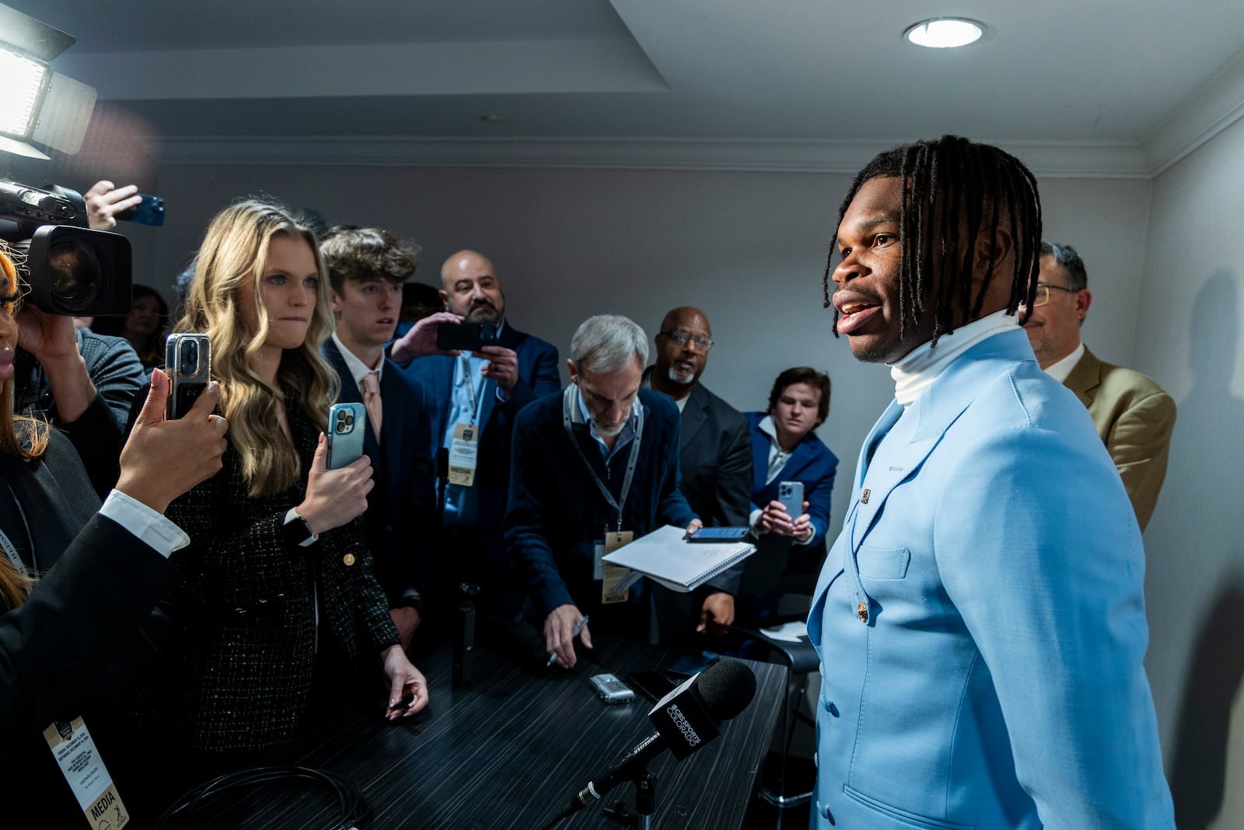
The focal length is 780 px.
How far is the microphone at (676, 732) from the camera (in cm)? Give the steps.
Edge pixels: (545, 825), (752, 670)
Real span across the line of sight ≈ 33.5 cm
Apparent span = sqrt((752 - 545)^2 + (825 - 670)^2) = 259 px
Distance from the camera = focal length * real span / apparent span = 780 * 33.5 / 259 = 100.9 cm
